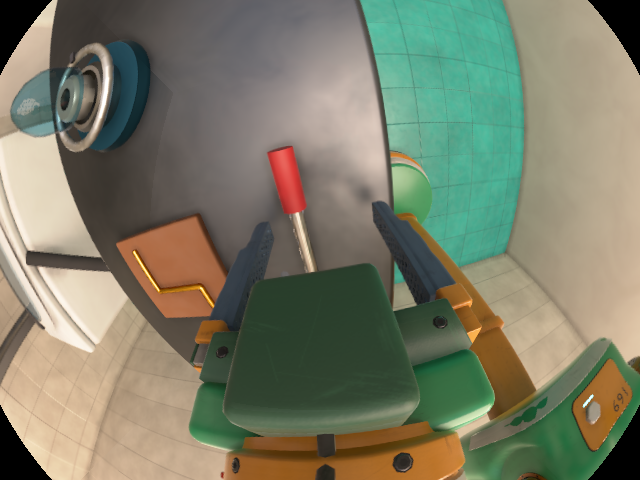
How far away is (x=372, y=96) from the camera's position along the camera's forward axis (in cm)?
14.0

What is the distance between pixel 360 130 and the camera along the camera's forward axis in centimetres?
15.5

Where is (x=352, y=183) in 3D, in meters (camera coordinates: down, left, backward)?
(-0.048, -0.027, -0.177)

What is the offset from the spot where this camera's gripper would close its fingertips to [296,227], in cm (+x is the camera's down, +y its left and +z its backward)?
(0.5, 2.1, -1.1)

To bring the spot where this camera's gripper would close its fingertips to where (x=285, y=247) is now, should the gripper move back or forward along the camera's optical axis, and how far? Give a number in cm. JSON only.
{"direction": "forward", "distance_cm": 3.8}

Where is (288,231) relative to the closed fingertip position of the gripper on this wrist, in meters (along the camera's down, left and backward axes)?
(0.007, 0.030, -0.030)

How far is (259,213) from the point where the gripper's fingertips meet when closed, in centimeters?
5.9

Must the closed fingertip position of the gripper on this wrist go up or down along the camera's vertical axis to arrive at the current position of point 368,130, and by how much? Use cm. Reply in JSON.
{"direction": "up", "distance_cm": 7.2}

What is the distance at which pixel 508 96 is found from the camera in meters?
0.746

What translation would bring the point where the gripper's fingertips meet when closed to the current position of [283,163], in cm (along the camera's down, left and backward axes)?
(-3.9, 2.7, 2.2)

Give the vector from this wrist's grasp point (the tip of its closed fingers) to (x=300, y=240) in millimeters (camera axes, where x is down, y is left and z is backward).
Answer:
(15, 18, -18)

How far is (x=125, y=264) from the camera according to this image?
208 millimetres

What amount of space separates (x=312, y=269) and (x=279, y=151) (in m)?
0.112

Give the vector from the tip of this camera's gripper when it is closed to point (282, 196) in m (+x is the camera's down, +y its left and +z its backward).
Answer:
(-0.018, 0.030, 0.007)

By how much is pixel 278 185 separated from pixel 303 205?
2.6 centimetres

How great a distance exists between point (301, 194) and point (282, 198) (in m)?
0.015

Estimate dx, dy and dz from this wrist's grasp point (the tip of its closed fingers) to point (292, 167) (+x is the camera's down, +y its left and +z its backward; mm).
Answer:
(-38, 21, 17)

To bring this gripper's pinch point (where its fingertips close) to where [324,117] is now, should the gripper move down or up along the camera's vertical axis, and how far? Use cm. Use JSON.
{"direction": "up", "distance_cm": 7.9}

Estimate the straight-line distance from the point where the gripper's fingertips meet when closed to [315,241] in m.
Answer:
0.040

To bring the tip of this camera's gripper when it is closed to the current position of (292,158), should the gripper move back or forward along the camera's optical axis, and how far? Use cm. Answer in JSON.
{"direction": "back", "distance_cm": 2.0}
